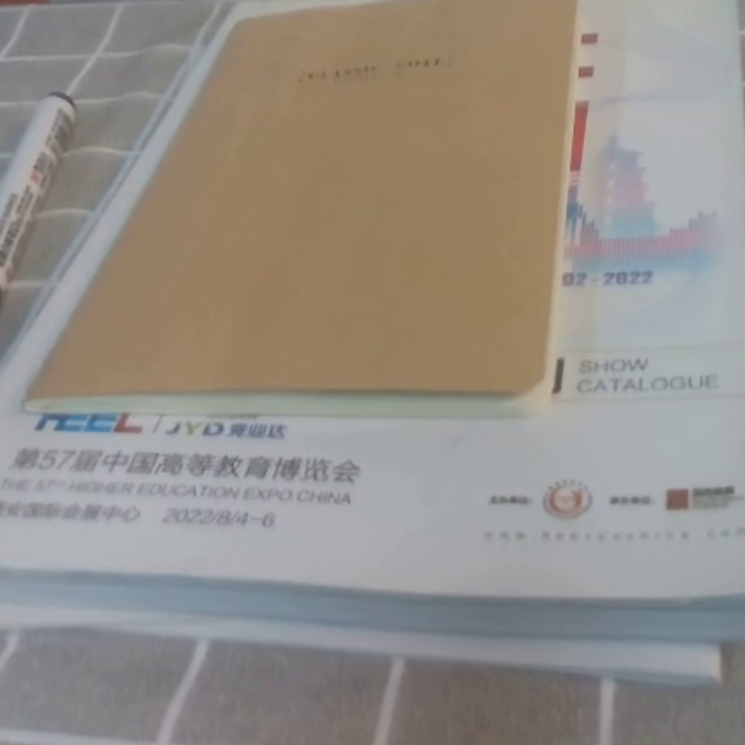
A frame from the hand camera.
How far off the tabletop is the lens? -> About 21.9cm
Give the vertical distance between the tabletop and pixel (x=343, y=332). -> About 2.5cm
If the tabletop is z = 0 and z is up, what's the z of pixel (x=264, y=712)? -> About 0.0cm
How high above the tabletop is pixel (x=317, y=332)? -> About 2.5cm
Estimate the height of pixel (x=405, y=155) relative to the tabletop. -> About 2.5cm
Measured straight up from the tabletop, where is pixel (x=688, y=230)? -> About 1.8cm
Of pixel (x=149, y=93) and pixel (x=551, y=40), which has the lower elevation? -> Pixel (x=149, y=93)
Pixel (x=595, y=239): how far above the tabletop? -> About 1.7cm
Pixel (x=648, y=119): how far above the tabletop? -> About 1.7cm
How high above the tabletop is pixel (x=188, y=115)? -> About 2.1cm
